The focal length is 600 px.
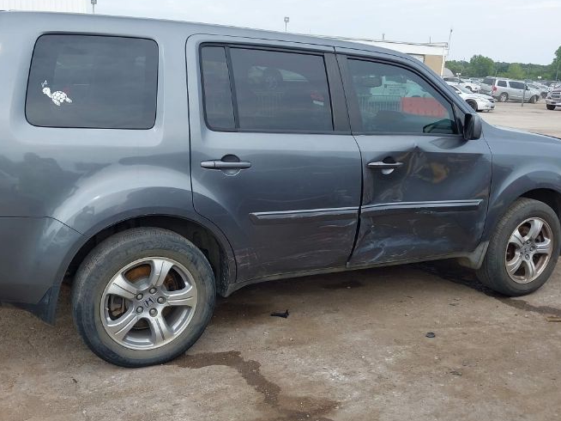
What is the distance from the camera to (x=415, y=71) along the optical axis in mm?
4033

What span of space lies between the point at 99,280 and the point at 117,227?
329mm

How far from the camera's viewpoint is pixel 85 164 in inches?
116

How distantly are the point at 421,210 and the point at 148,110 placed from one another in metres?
1.89

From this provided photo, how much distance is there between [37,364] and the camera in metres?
3.32

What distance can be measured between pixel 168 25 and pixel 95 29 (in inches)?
16.2

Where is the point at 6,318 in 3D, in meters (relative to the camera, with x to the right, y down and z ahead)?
(-1.77, 0.70, 3.86)

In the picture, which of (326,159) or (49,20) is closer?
(49,20)

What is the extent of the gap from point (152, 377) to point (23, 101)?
156 centimetres

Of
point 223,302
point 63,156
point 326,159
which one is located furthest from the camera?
point 223,302

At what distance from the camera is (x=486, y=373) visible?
3397 millimetres

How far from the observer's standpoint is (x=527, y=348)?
12.2 feet

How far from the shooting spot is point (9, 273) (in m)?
2.94

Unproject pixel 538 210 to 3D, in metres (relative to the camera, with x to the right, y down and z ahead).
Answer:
(1.87, 0.00, 4.43)

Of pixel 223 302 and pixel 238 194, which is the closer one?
pixel 238 194

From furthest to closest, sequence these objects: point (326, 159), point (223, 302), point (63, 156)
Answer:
point (223, 302) → point (326, 159) → point (63, 156)

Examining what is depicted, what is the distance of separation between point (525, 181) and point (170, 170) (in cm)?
261

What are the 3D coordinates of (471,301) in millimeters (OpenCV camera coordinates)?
(1400, 663, 4494)

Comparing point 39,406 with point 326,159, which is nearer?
point 39,406

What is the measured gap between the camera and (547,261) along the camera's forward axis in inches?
181

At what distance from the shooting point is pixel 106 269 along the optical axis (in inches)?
120

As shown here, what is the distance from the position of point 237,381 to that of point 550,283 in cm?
295

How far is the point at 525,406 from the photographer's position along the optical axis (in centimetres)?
308
